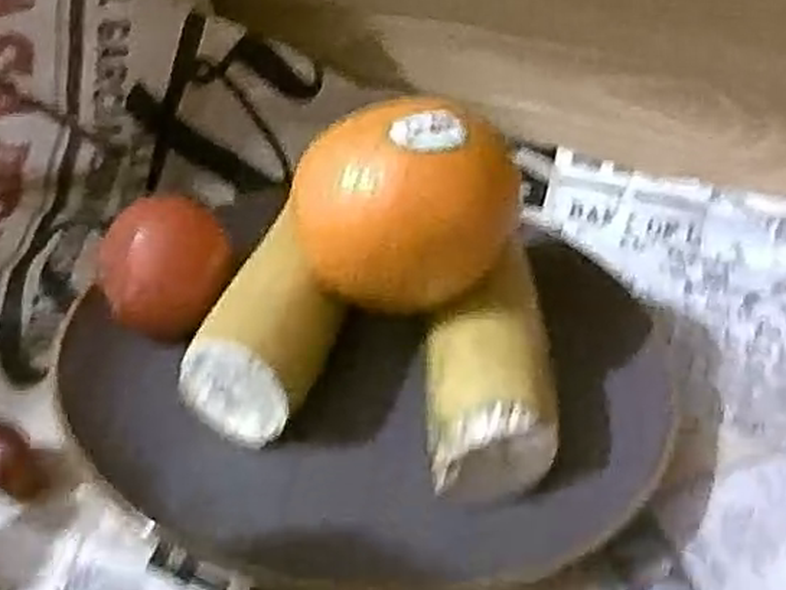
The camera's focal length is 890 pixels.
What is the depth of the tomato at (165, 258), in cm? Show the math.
Actual span ≈ 4.7 cm
Endpoints: (126, 327), (198, 202)
Span in pixels = √((198 - 126)² + (327 - 202)²) = 144 px
Depth = focal length · actual span / span in pixels = 890 · 4.7 / 144 = 29.0 cm
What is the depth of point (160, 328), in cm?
28.6
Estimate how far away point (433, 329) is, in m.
0.262
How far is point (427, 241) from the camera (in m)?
0.235
